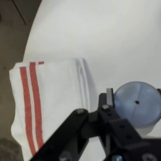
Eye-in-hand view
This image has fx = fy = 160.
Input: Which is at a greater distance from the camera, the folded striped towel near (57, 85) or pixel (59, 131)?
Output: the folded striped towel near (57, 85)
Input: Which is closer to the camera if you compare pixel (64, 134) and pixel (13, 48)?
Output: pixel (64, 134)
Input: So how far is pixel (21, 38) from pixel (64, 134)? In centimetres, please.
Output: 114.1cm
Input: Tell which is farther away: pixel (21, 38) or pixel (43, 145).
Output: pixel (21, 38)
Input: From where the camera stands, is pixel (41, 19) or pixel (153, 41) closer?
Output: pixel (153, 41)
